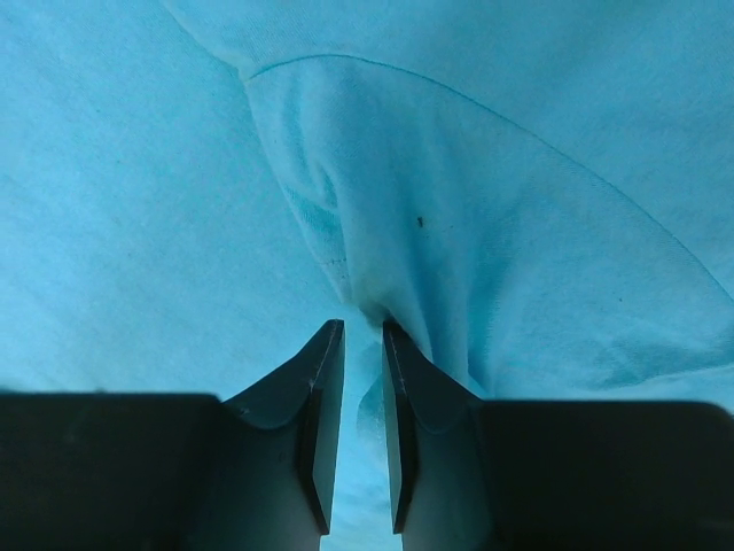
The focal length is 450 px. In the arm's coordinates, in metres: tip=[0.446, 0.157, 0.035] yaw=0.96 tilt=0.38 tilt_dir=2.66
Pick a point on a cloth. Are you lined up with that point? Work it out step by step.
Cloth: pixel (500, 172)
Going straight down, the gripper lands at: (361, 316)
Offset right in the picture ~ 0.042 m
Offset up in the picture ~ 0.050 m
Picture right, in the arm's axes = (cos(yaw), sin(yaw)) = (cos(0.96), sin(0.96)) = (0.574, 0.819)
Picture up, in the arm's axes = (-sin(yaw), cos(yaw)) = (-0.819, 0.574)
Move = offset right * picture right + offset up * picture up = 0.042 * (0.574, 0.819) + 0.050 * (-0.819, 0.574) = (-0.017, 0.063) m
Goal = tip + move = (0.446, 0.157) + (-0.017, 0.063) = (0.429, 0.220) m
Length of the move = sqrt((-0.017)**2 + 0.063**2) = 0.065 m
Lined up (within 0.02 m)? 0.065 >= 0.02, so no
